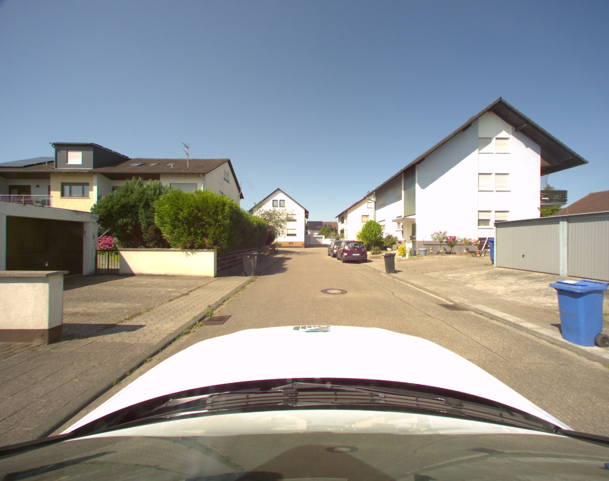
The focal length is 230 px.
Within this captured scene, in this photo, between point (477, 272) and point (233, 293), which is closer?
point (233, 293)

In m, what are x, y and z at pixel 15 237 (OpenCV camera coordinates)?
(-9.01, -0.04, 7.00)

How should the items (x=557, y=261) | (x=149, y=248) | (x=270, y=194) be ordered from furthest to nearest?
(x=270, y=194), (x=149, y=248), (x=557, y=261)

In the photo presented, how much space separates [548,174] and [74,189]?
136 feet

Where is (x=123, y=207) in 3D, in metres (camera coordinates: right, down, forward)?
(-8.35, -1.41, 10.30)

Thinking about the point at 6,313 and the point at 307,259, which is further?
the point at 307,259

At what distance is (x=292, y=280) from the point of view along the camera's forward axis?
8876 mm

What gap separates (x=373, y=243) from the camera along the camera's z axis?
2123 centimetres

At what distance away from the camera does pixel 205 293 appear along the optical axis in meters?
6.69

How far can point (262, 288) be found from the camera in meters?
7.40

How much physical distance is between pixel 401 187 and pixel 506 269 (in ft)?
42.4

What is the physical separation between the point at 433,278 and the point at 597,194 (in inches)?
1347

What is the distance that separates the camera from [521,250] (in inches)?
369

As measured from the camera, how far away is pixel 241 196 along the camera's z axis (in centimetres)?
3096

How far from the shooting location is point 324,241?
61.5 meters

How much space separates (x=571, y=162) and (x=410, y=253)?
13.7 meters

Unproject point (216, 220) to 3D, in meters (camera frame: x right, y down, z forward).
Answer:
(-3.77, -0.77, 9.35)

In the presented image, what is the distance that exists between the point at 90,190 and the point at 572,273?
117 ft

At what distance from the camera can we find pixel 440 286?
7670mm

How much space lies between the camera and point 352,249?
630 inches

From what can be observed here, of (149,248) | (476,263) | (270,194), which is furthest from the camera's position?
(270,194)

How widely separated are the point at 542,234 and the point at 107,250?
1713 centimetres

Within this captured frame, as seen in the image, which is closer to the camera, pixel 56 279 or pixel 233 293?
pixel 56 279
